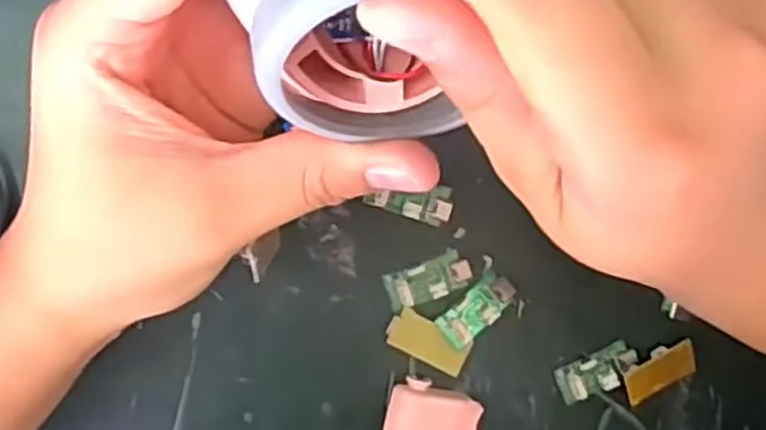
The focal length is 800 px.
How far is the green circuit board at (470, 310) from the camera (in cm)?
30.1
